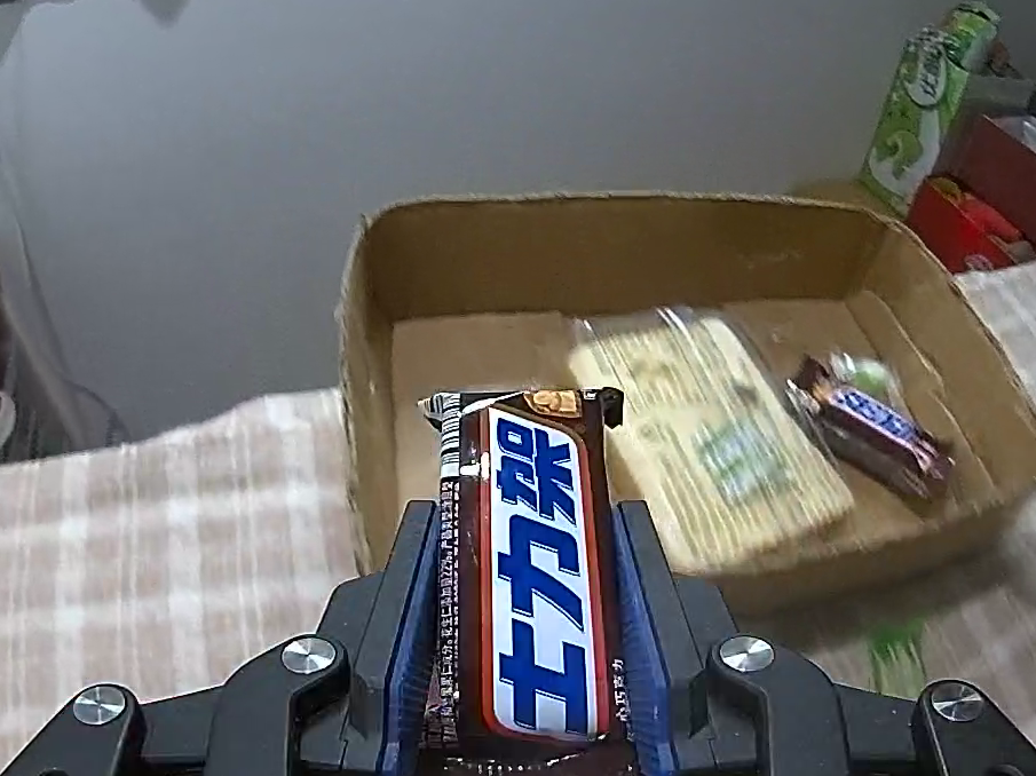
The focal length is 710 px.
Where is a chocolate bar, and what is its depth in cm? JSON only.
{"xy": [530, 640], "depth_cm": 9.4}
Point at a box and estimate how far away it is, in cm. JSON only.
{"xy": [460, 294], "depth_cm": 31.1}
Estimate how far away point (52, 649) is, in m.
0.192
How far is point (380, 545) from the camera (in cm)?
19.2
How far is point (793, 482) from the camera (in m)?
0.233
